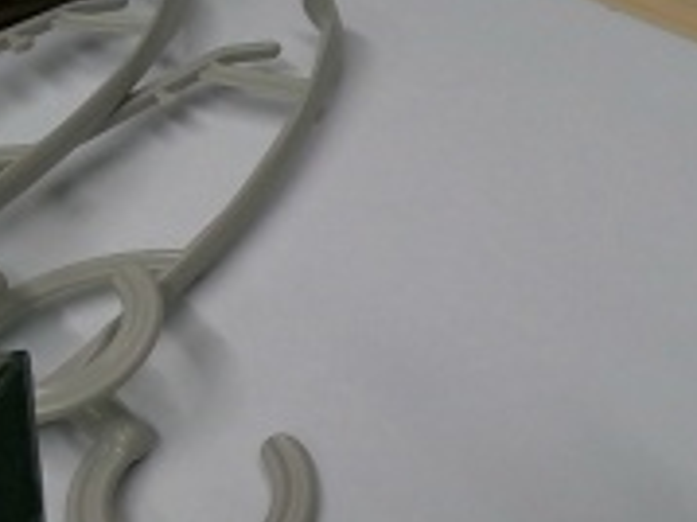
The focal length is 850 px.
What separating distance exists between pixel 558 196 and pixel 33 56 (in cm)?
25.4

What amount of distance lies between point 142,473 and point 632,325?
15.2cm

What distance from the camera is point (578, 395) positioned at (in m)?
0.241

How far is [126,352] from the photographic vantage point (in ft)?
0.745

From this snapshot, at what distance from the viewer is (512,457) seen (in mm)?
227

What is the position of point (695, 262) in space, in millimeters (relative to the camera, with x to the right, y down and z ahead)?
(114, 1, 276)

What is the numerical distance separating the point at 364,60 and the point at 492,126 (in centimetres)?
7.4

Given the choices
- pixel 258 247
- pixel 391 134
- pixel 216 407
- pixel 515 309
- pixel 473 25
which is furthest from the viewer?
pixel 473 25

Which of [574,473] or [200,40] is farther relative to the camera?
[200,40]

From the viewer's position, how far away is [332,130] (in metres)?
0.345

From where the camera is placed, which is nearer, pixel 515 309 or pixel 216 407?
pixel 216 407

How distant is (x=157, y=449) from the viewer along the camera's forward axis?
236 mm

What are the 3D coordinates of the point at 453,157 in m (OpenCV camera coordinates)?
(0.041, -0.039, 0.327)

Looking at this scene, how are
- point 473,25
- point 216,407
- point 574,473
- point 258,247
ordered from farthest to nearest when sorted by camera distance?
point 473,25 → point 258,247 → point 216,407 → point 574,473

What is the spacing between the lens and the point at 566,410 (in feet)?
0.776

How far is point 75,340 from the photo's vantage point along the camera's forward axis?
0.881ft

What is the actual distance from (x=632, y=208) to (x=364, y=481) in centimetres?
14.5

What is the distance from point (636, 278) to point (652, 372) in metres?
0.040

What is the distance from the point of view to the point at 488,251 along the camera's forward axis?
11.30 inches

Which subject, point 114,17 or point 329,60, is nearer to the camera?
point 329,60

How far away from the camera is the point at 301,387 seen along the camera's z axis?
249 mm

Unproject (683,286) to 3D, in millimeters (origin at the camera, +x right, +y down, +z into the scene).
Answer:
(108, 8, 269)

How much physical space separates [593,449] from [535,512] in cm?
2.6
